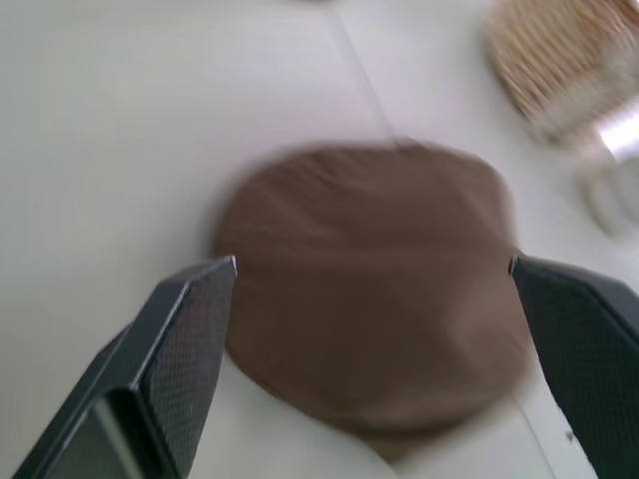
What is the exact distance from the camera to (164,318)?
6.5 centimetres

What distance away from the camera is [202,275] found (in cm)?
7.9

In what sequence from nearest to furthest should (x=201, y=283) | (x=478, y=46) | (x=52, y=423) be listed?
(x=52, y=423)
(x=201, y=283)
(x=478, y=46)

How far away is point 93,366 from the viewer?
5.8 cm

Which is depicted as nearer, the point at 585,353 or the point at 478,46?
the point at 585,353

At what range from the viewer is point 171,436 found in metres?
0.063

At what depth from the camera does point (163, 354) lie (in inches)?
2.40

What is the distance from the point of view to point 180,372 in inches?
2.62

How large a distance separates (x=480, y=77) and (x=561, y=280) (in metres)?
0.423

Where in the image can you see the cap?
[379,329]

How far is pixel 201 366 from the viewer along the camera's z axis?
76mm

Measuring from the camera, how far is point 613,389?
64 millimetres

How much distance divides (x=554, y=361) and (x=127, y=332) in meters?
0.082

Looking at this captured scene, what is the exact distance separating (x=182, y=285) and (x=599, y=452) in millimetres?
79

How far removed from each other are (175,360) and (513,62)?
0.470m

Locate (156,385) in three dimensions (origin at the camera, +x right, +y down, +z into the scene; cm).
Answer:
(-2.4, 2.2, 5.9)

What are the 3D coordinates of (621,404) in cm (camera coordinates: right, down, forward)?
(4.9, 2.6, 6.3)

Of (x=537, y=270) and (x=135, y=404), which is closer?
(x=135, y=404)
